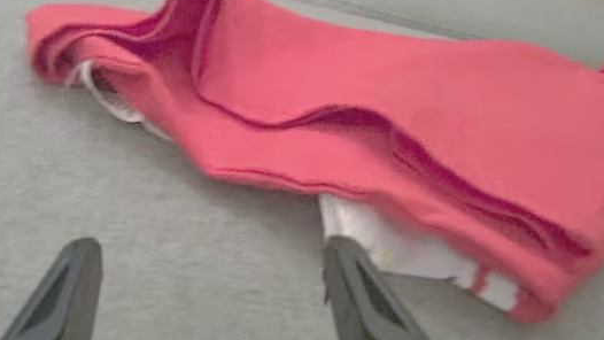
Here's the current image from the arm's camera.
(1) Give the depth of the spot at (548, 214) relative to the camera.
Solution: 195 millimeters
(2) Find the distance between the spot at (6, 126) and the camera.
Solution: 184 millimeters
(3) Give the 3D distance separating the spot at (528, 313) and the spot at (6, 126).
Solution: 185 millimeters
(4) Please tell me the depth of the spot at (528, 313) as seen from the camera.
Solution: 190 millimeters
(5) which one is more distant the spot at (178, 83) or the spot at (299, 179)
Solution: The spot at (178, 83)
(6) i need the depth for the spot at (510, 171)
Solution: 212 millimeters
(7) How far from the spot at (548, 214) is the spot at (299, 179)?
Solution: 81 millimeters
